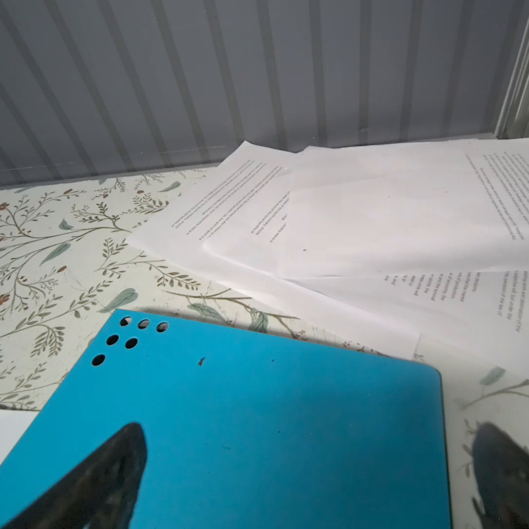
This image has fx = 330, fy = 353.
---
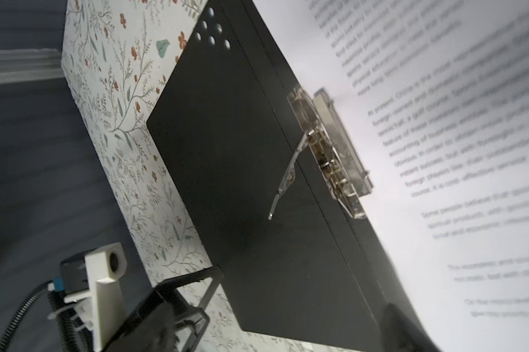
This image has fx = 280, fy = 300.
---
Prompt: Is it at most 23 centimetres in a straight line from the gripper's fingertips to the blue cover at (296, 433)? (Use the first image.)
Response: yes

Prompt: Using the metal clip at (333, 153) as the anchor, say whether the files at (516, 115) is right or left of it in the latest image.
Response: right

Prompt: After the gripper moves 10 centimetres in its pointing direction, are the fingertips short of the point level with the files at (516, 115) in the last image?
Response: no

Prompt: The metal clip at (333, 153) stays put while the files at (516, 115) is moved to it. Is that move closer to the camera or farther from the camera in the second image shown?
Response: farther

